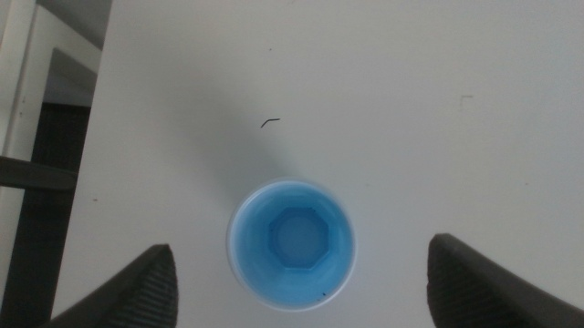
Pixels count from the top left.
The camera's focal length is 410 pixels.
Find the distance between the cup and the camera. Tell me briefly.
0.307 m, roughly.

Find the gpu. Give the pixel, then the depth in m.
I'd need a view that shows the gpu, and this one doesn't.

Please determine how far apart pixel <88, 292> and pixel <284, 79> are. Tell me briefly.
Approximately 0.222 m.

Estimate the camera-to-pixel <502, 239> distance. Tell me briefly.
It's roughly 0.300 m from the lens.

